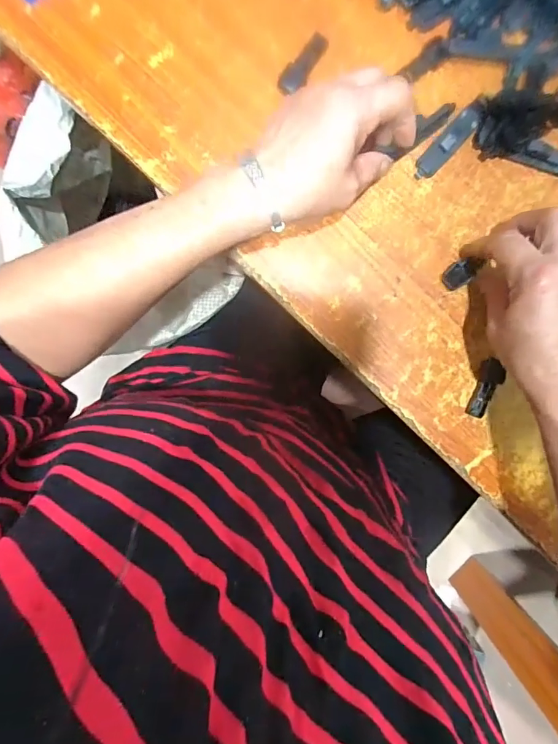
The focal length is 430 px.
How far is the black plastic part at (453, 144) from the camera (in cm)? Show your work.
Edges: (482, 107), (415, 176)
Physical size ≈ 7.6 cm
Size in pixels = √((482 - 415)² + (176 - 107)²) = 96 px
Depth = focal length · physical size / size in pixels = 430 · 7.6 / 96 = 34.0 cm
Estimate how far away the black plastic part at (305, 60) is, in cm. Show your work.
Edges: (324, 37), (281, 93)
Physical size ≈ 5.5 cm
Size in pixels = √((324 - 281)² + (93 - 37)²) = 71 px
Depth = focal length · physical size / size in pixels = 430 · 5.5 / 71 = 33.3 cm
